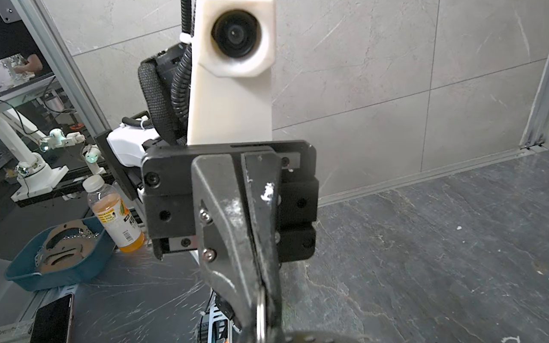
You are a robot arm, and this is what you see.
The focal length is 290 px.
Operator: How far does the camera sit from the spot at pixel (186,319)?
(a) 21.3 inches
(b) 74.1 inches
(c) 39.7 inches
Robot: (a) 21.3 inches
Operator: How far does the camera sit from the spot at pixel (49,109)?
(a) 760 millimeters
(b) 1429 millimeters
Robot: (a) 760 millimeters
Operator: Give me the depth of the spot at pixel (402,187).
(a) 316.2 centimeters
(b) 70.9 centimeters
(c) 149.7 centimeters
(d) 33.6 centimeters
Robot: (b) 70.9 centimeters
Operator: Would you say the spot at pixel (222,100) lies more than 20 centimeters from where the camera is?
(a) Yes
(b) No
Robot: (b) No
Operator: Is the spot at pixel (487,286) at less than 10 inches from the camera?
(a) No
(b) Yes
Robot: (a) No
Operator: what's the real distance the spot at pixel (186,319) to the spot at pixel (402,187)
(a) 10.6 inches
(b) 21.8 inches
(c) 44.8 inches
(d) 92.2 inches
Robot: (b) 21.8 inches
